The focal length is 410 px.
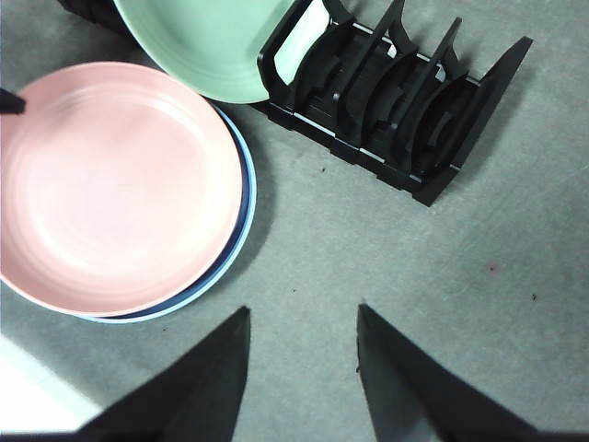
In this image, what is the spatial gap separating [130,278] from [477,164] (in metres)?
0.303

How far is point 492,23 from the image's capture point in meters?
0.392

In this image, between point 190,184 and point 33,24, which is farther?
point 33,24

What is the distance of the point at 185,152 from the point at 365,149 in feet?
0.508

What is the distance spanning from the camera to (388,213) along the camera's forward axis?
13.74 inches

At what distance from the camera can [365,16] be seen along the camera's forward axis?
1.302 feet

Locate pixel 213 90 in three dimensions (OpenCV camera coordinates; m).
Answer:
(-0.067, -0.099, 0.319)

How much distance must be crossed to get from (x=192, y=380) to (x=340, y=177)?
0.291 meters

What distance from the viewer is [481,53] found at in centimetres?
38.4

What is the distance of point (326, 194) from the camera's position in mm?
355

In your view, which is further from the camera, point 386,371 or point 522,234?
point 522,234

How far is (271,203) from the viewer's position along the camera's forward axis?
0.355m

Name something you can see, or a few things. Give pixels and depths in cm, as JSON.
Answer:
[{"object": "worktop", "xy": [386, 250], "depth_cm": 34.1}]

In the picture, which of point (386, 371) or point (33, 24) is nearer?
point (386, 371)

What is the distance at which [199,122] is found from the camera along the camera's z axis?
0.359 metres

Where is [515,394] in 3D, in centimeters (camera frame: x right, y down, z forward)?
(15.9, 13.0, 31.0)

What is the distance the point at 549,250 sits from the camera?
33.7 centimetres

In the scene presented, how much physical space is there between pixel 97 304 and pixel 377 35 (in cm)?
28.5
